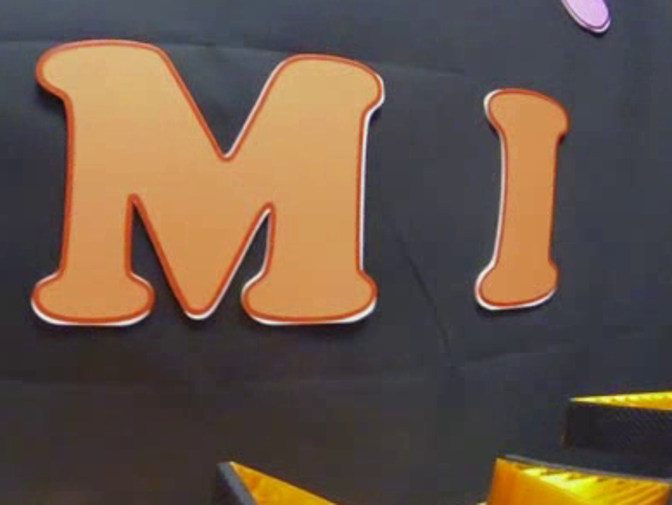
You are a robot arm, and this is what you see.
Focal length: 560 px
1. Give the depth of the surface at [25, 182] relative to the camera.
46.0 centimetres
2. How far does the camera sit from the surface at [469, 11]?
70.5 centimetres
3. Say the depth of the surface at [451, 317].
69.5 centimetres
4. Let me check the distance from the surface at [372, 166] to the surface at [451, 317].
23.5 centimetres
5. I'd like to know the distance between the surface at [467, 338] and the surface at [469, 11].
48.3 centimetres
